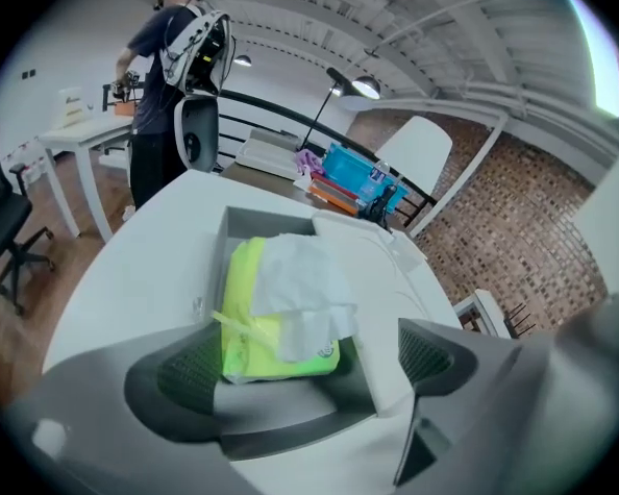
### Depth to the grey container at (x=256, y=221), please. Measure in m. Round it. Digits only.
0.22

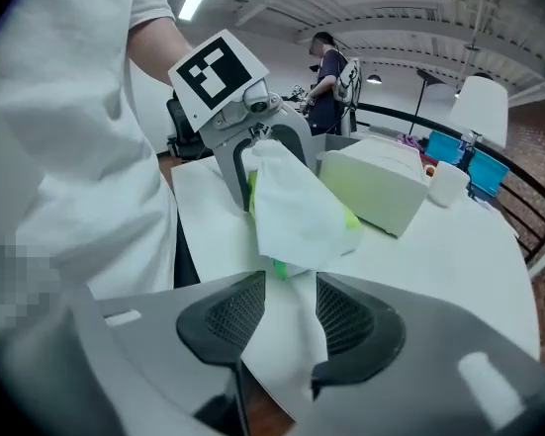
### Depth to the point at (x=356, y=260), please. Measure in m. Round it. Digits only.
0.15

